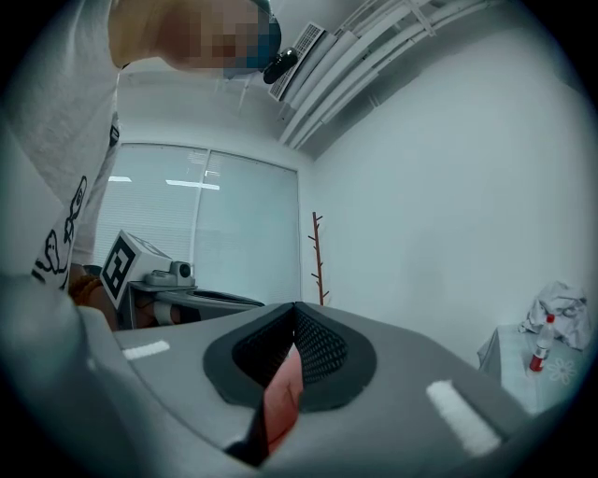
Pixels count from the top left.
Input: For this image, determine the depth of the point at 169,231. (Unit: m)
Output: 0.957 meters
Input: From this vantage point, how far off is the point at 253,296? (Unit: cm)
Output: 124.4 centimeters
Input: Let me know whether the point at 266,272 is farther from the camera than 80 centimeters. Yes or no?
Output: yes
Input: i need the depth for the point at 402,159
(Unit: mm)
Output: 832 millimeters
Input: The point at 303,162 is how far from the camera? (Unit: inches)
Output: 68.3 inches
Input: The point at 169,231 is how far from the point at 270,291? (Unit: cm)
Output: 107.3 centimeters
